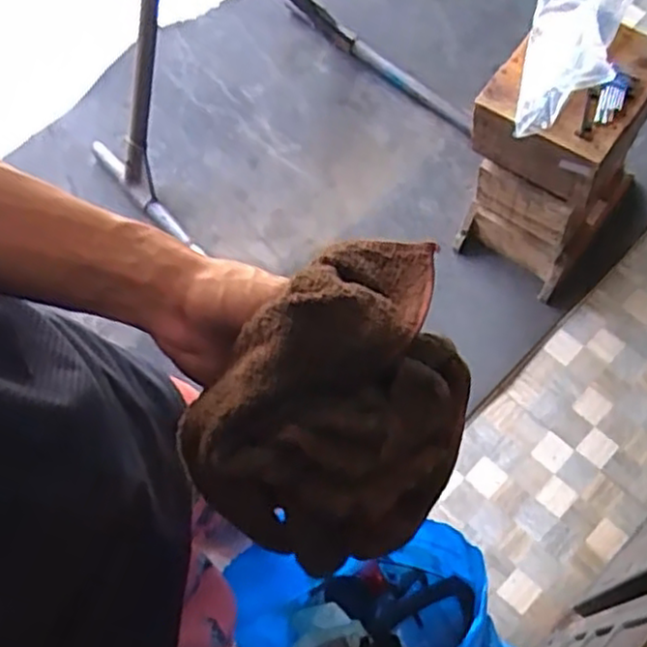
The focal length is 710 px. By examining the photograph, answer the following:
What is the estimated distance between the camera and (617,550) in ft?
4.28

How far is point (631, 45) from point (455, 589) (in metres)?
1.04

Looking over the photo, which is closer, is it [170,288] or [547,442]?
[170,288]

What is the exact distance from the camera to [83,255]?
439mm

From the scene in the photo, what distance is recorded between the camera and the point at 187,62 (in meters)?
2.00

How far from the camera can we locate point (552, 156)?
131.6 cm

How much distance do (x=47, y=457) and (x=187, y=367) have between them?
0.11m

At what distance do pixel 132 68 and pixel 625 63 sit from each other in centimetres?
109.5

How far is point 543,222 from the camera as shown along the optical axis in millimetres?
1501

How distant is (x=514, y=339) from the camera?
1.59 meters

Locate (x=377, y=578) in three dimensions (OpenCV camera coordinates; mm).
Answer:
(89, 422, 1119)

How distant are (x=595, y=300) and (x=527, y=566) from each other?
0.64 metres

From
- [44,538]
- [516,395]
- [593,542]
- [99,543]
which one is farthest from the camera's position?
[516,395]

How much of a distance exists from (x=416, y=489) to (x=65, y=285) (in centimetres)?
24.2

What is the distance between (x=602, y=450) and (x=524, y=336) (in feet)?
1.05

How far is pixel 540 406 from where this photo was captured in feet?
4.95

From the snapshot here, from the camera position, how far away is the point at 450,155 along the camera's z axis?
1.86 metres

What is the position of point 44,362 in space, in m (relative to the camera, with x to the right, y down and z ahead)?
(-0.167, 0.027, 0.458)

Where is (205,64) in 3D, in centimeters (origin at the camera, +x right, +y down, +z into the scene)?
(-28.7, -64.6, 199.8)

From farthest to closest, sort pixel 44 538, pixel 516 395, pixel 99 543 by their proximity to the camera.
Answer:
1. pixel 516 395
2. pixel 99 543
3. pixel 44 538

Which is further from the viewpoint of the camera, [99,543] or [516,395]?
[516,395]

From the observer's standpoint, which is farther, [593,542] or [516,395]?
[516,395]

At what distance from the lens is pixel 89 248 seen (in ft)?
1.44
